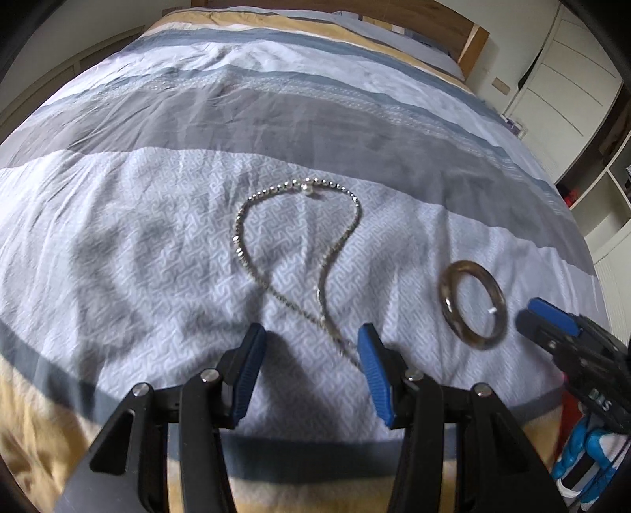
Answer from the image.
(1) At what distance from the camera does the surface at 202,191 appear? In inches, please.
Solution: Approximately 5.7 in.
(2) In this picture, how far from the camera is the surface at 430,118? In inches, please.
Solution: That's 12.4 in.
(3) how far apart the surface at 257,335 and the surface at 202,191
In inches, please.
Solution: Close to 4.1 in.
